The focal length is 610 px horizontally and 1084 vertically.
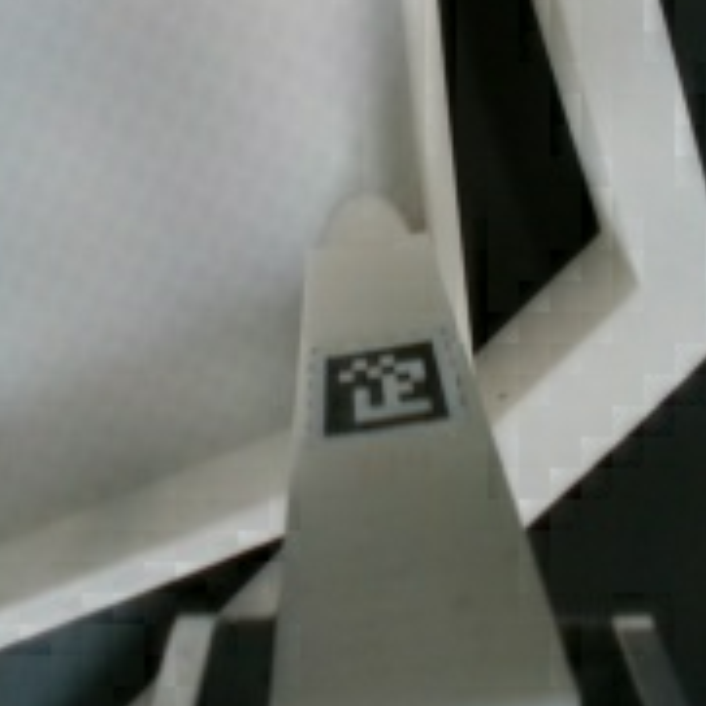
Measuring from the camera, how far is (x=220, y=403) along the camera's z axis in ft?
0.536

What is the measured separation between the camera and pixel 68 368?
0.532 ft

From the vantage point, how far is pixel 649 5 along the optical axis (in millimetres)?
147

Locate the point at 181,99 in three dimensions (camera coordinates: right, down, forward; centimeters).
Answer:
(-4.1, -3.4, 14.7)

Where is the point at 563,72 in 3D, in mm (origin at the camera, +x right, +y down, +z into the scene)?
(55, -41, 160)

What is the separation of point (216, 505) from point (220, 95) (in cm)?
5.8

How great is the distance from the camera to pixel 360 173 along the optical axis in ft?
0.491

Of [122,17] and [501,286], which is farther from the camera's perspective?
[501,286]

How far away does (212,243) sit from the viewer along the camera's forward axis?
15.5 cm

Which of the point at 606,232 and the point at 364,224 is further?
the point at 606,232

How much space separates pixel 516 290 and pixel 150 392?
0.105m

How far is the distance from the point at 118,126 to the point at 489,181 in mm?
99

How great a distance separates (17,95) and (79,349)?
1.47 inches

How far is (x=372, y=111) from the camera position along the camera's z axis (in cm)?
14.6

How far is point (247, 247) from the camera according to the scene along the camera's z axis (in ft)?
0.508

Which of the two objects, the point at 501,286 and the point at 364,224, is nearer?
the point at 364,224

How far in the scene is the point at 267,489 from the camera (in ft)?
0.516

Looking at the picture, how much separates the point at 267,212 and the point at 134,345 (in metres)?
0.040

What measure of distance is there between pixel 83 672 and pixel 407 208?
150 mm

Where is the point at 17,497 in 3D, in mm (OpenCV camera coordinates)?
(-91, 22, 170)

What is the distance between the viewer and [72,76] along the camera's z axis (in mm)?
147
